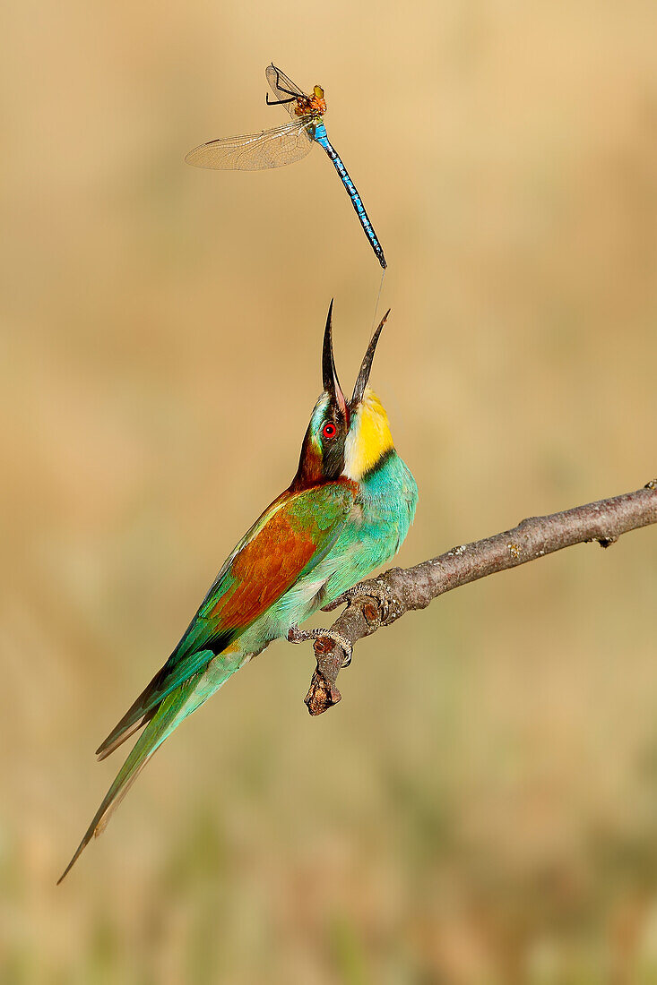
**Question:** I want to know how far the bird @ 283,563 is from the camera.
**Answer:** 0.54 meters

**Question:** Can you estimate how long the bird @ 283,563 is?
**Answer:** 0.26 meters

